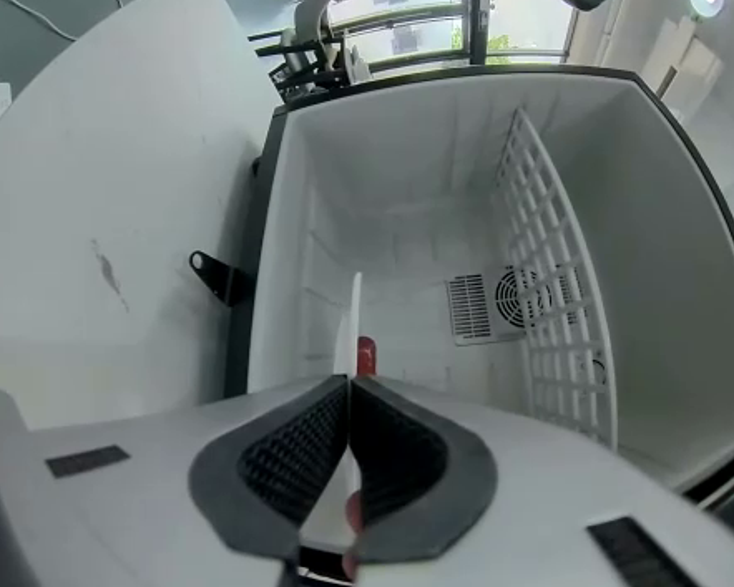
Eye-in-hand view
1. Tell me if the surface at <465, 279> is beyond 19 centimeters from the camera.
Yes.
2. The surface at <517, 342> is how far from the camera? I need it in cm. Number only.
32.1
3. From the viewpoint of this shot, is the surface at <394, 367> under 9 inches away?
No.
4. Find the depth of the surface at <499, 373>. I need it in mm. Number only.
318
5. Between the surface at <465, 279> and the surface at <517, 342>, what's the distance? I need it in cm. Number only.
11.4
